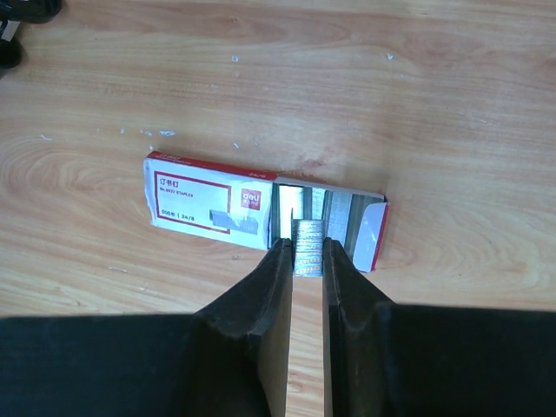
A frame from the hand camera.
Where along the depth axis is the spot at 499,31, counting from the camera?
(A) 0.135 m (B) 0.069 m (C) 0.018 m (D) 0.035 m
A
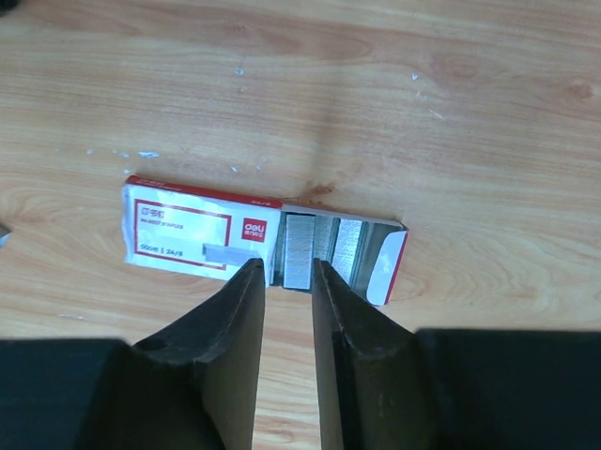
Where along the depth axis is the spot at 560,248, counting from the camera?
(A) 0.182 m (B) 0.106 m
A
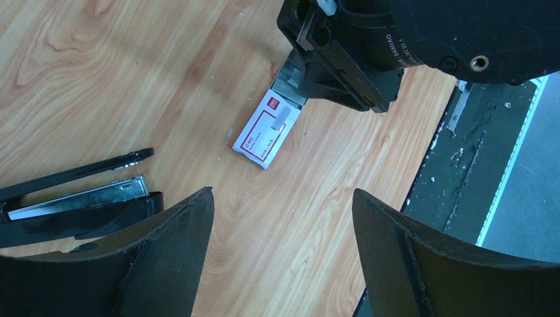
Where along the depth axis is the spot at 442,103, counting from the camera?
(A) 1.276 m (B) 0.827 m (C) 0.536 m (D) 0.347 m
D
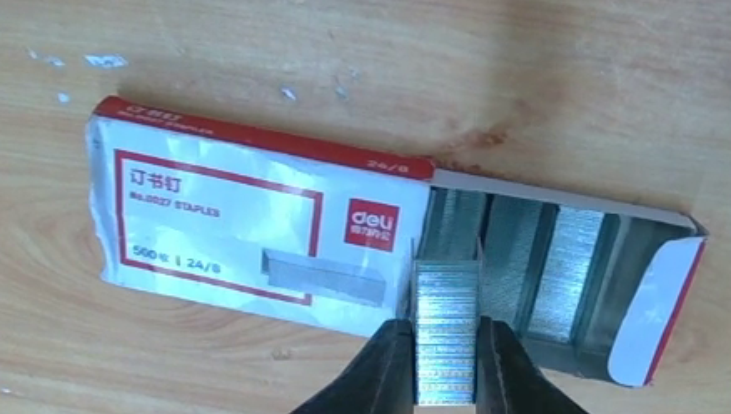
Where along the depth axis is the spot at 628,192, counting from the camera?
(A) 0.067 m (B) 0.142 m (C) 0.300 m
B
